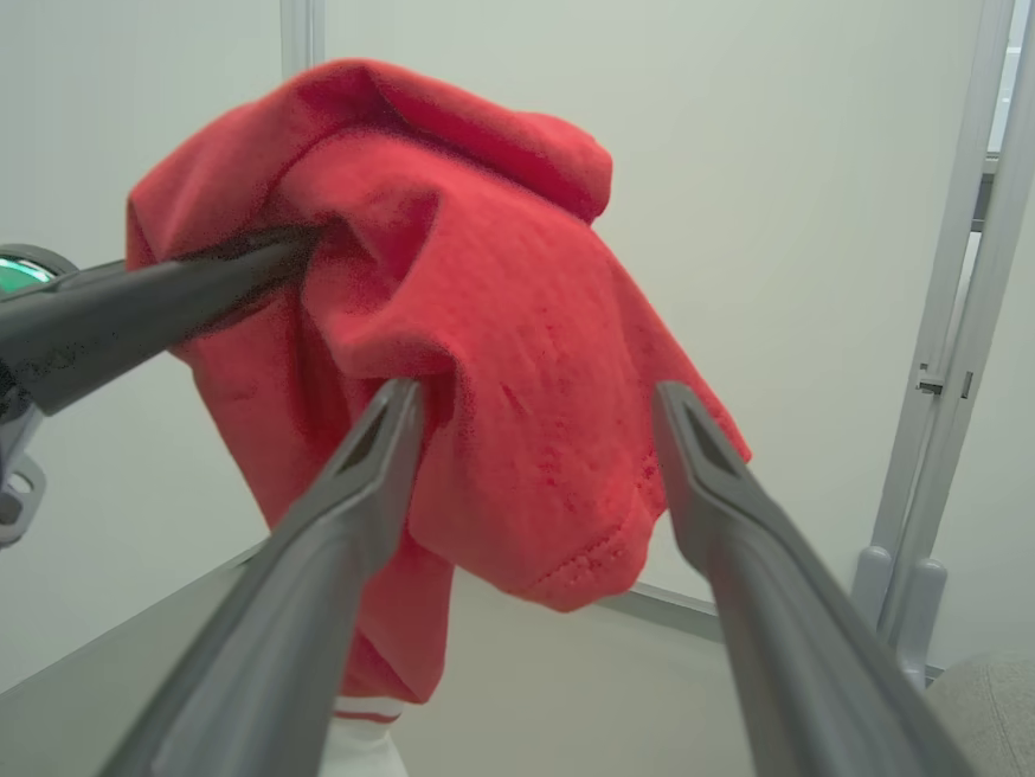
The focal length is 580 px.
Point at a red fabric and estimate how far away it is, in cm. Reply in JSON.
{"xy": [471, 295], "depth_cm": 11.8}
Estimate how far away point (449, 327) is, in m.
0.115
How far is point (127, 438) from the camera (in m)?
0.742
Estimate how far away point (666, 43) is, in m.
0.775
